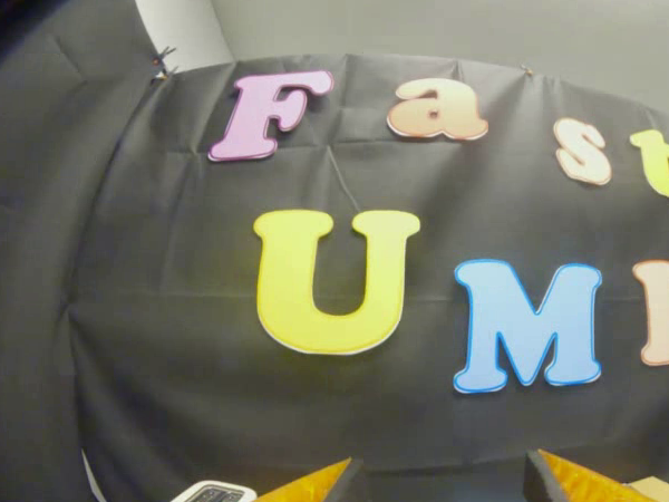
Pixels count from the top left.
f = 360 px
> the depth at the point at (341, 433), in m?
0.640
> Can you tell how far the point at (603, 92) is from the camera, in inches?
32.2
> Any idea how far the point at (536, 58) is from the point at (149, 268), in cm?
138.5
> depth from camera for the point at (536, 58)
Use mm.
950
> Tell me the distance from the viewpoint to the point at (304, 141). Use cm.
87.3
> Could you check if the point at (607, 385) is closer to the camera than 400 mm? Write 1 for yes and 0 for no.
0
